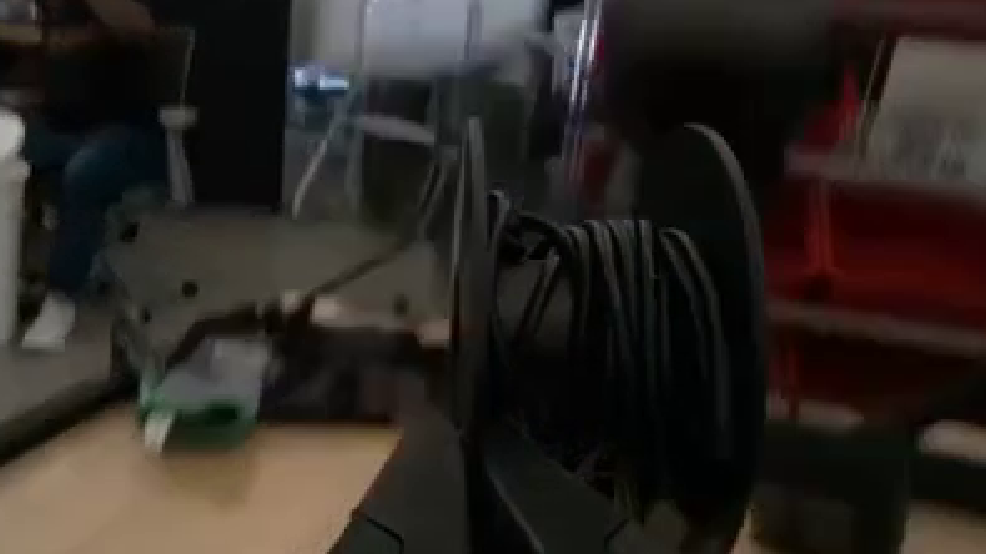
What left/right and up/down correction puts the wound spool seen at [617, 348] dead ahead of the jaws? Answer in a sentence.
Move 2.1 centimetres right and 1.0 centimetres up to align with the wound spool seen at [617, 348].
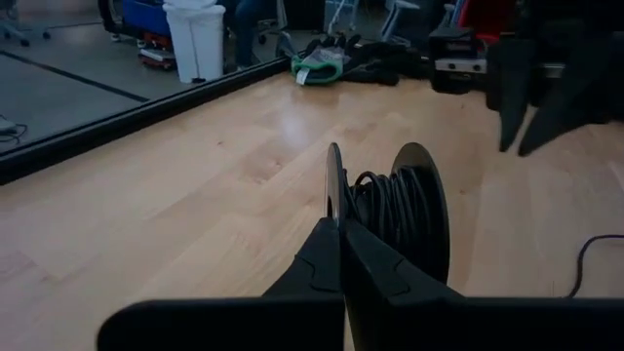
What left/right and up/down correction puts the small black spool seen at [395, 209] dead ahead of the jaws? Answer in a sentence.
Move 2.2 centimetres right and 0.1 centimetres up to align with the small black spool seen at [395, 209].
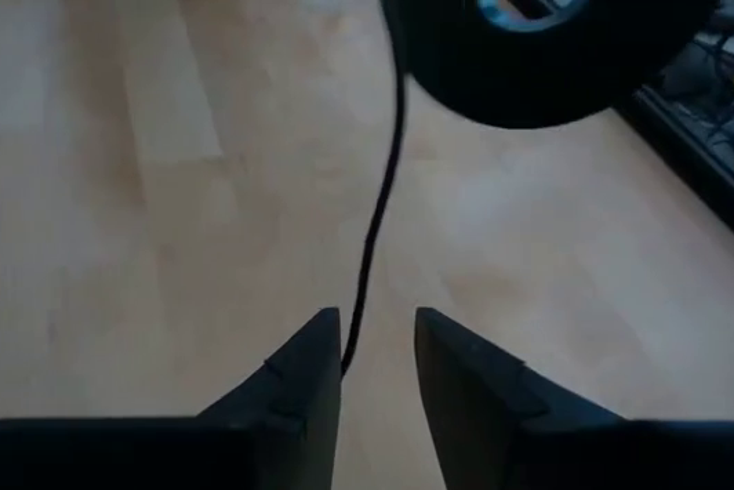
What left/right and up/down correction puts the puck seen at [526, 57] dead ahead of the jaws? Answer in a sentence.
Move 3.1 centimetres right and 6.1 centimetres up to align with the puck seen at [526, 57].
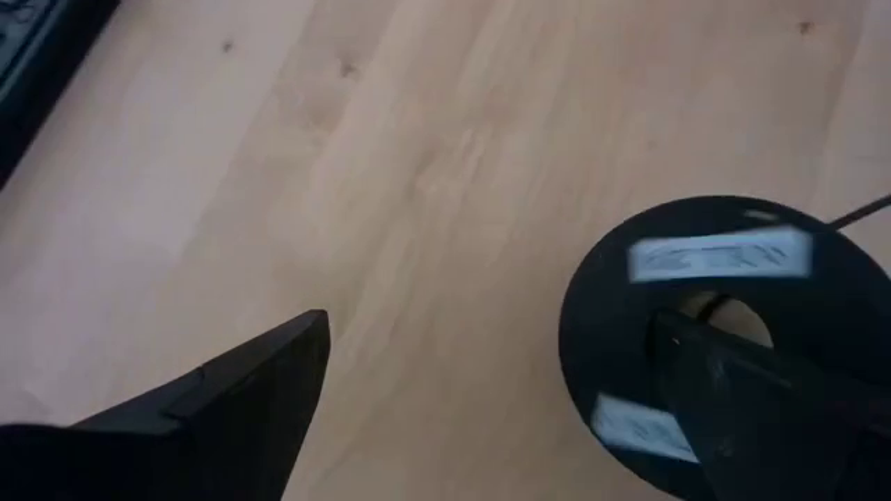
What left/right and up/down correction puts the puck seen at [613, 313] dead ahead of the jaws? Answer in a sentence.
Move 2.9 centimetres right and 0.5 centimetres up to align with the puck seen at [613, 313].
